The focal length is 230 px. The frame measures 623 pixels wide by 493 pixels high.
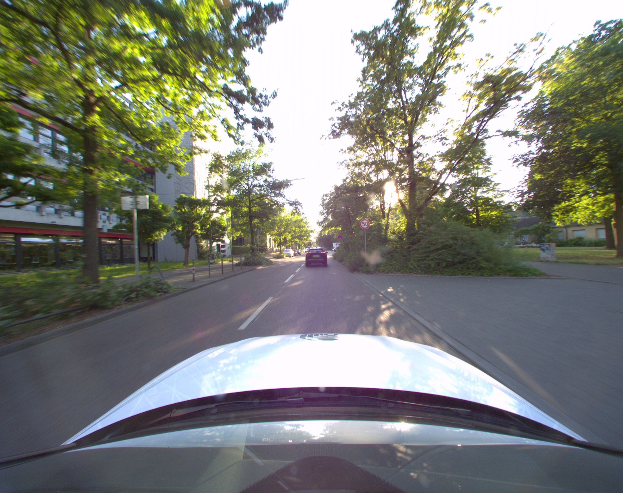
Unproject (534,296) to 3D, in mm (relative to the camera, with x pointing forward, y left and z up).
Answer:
(5992, -5611, -1297)

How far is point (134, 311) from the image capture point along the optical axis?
605 cm

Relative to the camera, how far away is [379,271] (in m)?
12.5

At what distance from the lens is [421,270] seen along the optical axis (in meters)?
11.1

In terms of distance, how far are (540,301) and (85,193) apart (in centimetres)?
1266

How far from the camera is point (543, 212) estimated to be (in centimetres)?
1576

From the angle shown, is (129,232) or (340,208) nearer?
(129,232)

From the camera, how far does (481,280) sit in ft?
28.1

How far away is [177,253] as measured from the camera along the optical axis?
28.7m

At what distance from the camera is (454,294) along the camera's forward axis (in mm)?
6612

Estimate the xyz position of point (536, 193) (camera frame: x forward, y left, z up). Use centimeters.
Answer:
(1466, -1388, 320)

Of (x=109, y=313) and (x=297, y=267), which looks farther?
(x=297, y=267)

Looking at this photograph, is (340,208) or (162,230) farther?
(340,208)

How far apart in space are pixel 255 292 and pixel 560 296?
852cm

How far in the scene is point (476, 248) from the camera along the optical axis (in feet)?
31.9

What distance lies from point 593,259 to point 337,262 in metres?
16.8

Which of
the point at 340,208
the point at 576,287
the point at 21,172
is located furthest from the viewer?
the point at 340,208

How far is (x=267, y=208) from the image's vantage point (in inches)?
864

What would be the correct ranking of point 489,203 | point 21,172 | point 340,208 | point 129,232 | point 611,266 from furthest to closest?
point 340,208 > point 489,203 > point 129,232 > point 611,266 > point 21,172

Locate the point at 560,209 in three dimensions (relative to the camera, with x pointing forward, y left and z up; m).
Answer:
(15.59, -16.35, 2.36)

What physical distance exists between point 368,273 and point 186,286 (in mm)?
8656

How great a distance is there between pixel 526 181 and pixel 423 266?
11.5 metres

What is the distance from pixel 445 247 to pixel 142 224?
19.1 metres
